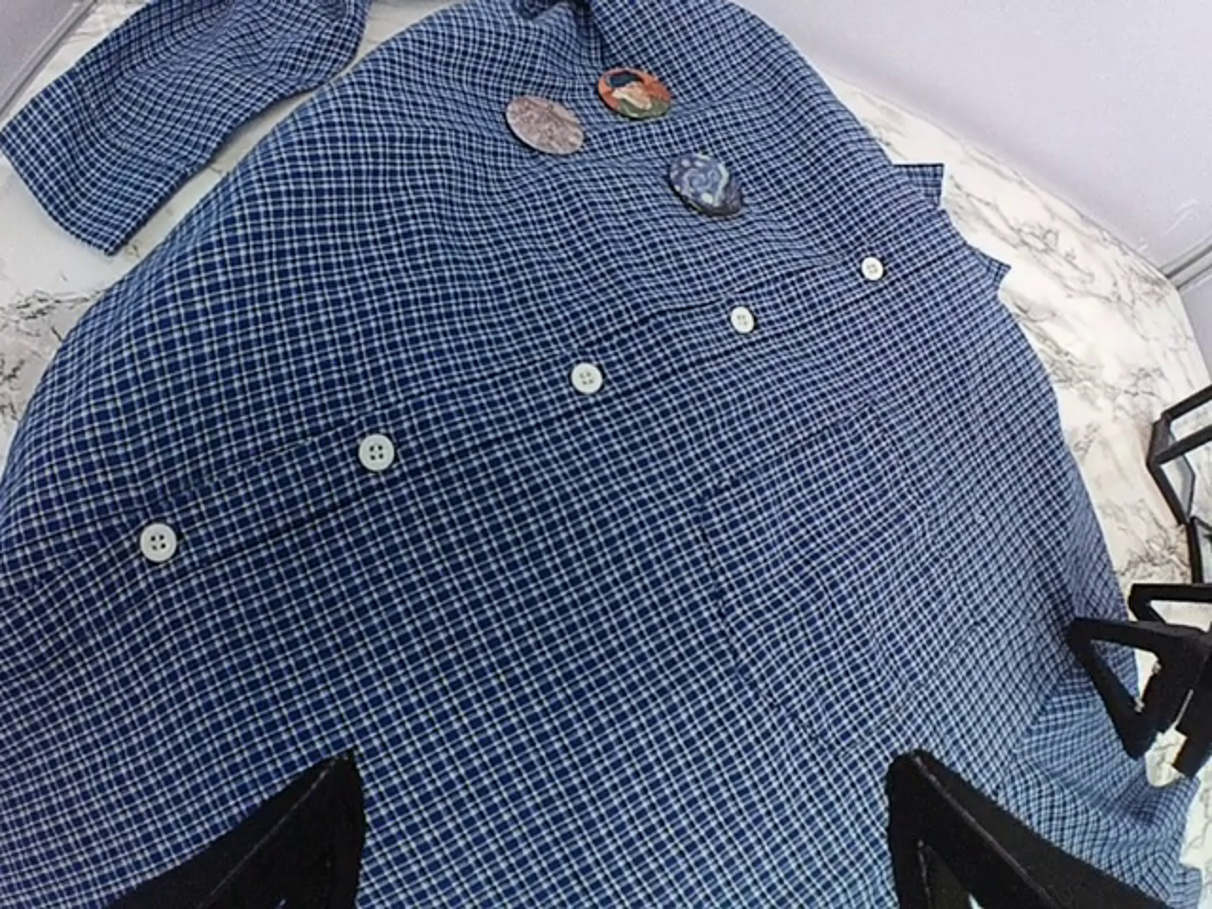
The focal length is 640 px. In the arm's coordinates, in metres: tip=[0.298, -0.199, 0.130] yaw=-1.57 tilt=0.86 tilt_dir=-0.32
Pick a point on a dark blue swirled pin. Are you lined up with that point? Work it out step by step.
Dark blue swirled pin: at (701, 178)
Going straight down, the gripper lands at: (510, 751)
Offset right in the picture: about 0.085 m
Offset up in the picture: about 0.268 m
Picture right, in the arm's axes = (cos(yaw), sin(yaw)) = (cos(-1.57), sin(-1.57)) = (0.001, -1.000)
Picture up, in the arm's axes = (-sin(yaw), cos(yaw)) = (1.000, 0.001)
Move = offset right * picture right + offset up * picture up = 0.085 * (0.001, -1.000) + 0.268 * (1.000, 0.001) = (0.268, -0.085) m
Goal = tip + move = (0.298, -0.199) + (0.268, -0.085) = (0.566, -0.284) m
Length of the move = sqrt(0.268^2 + (-0.085)^2) = 0.281 m
Lined up (within 0.02 m)? 0.281 >= 0.02, so no
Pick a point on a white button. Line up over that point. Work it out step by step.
White button: at (158, 540)
Going straight down, the gripper lands at: (510, 751)
Offset right in the picture: about -0.122 m
Offset up in the picture: about 0.056 m
Picture right, in the arm's axes = (cos(yaw), sin(yaw)) = (cos(-1.57), sin(-1.57)) = (0.001, -1.000)
Picture up, in the arm's axes = (-sin(yaw), cos(yaw)) = (1.000, 0.001)
Move = offset right * picture right + offset up * picture up = -0.122 * (0.001, -1.000) + 0.056 * (1.000, 0.001) = (0.056, 0.122) m
Goal = tip + move = (0.298, -0.199) + (0.056, 0.122) = (0.354, -0.077) m
Length of the move = sqrt(0.056^2 + 0.122^2) = 0.134 m
Already lined up (within 0.02 m)? 0.134 >= 0.02, so no
